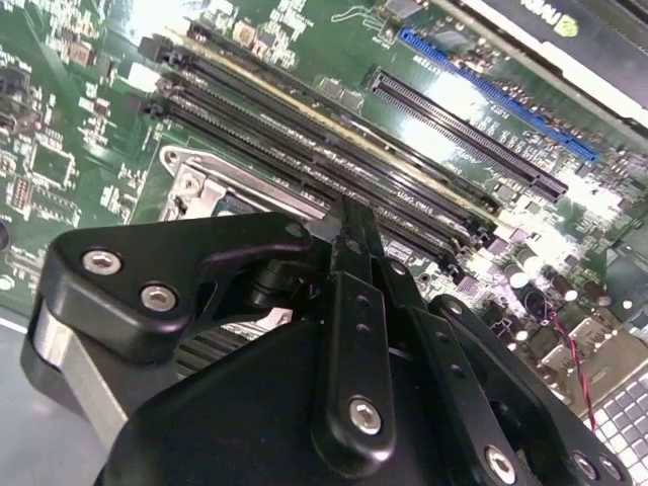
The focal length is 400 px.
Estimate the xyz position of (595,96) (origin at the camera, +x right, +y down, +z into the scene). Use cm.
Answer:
(6.1, -3.2, 8.9)

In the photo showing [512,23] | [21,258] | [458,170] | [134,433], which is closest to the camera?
[134,433]

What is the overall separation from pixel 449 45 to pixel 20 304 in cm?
23.3

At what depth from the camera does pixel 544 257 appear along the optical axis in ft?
0.610

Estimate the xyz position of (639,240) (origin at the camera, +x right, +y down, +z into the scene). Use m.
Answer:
(0.137, 0.000, 0.171)

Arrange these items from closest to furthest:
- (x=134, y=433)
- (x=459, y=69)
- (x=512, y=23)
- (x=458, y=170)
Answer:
1. (x=134, y=433)
2. (x=512, y=23)
3. (x=459, y=69)
4. (x=458, y=170)

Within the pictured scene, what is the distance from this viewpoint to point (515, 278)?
181 millimetres

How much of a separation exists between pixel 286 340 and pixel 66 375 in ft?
0.131

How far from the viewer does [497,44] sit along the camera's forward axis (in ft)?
0.275

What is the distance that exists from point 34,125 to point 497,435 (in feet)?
0.650

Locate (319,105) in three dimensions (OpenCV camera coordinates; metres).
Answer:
(-0.001, -0.053, 0.157)

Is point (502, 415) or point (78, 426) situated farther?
point (78, 426)

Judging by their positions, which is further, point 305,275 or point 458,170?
point 458,170

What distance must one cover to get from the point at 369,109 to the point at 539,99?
2.57 inches

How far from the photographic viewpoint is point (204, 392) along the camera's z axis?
2.43 inches

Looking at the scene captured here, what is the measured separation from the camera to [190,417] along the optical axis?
0.057m

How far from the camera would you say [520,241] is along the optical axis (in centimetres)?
18.2

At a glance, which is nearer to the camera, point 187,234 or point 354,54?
point 187,234

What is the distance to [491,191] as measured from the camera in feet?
0.570

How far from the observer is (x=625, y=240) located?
17.8 cm

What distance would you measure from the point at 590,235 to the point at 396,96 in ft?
0.368

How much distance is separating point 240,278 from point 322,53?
9.5 centimetres

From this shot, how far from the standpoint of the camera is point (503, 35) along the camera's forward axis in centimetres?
8.6
